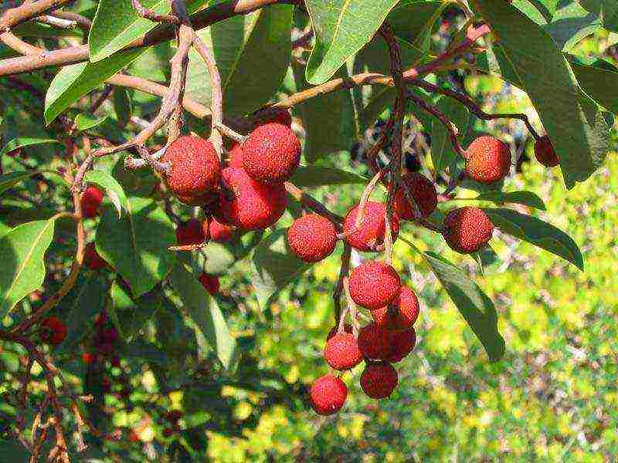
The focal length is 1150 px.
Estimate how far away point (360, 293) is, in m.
0.379
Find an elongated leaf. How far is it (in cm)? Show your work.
Position in the image: (203, 312)
Edges: (175, 265), (231, 362)
Span in the image = √((231 - 175)² + (362 - 265)²) = 112 px
Real span ≈ 5.3 cm
Depth = focal length · real span / span in the image = 1150 · 5.3 / 112 = 54.4 cm
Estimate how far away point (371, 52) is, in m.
0.484
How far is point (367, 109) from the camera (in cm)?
49.4
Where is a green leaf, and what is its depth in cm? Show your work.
Position in the image: (469, 302)
Edges: (401, 238), (503, 355)
Span in the image = √((503 - 401)² + (355 - 238)²) = 155 px
Real span ≈ 6.2 cm
Depth = focal length · real span / span in the image = 1150 · 6.2 / 155 = 46.0 cm
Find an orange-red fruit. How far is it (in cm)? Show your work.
Position in the image: (251, 201)
Edges: (223, 182), (281, 215)
Span in the image = √((281 - 223)² + (215 - 182)²) = 67 px
Real span ≈ 2.1 cm
Depth = focal length · real span / span in the image = 1150 · 2.1 / 67 = 36.0 cm
